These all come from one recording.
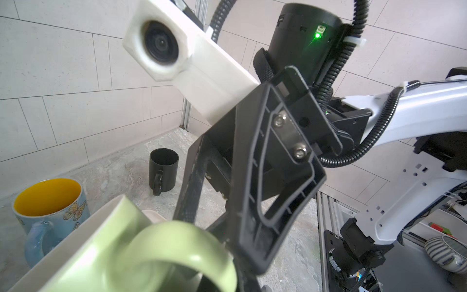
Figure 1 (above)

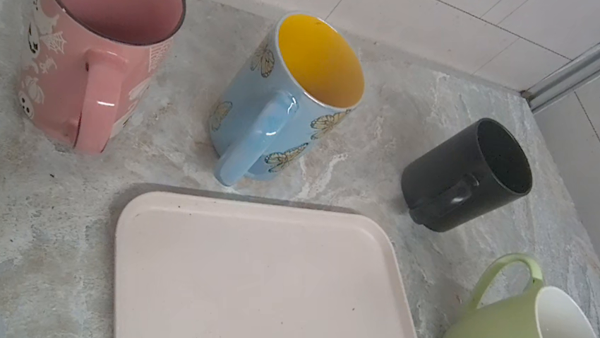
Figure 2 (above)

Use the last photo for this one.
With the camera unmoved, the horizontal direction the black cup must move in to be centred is left.
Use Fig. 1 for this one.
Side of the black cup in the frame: left.
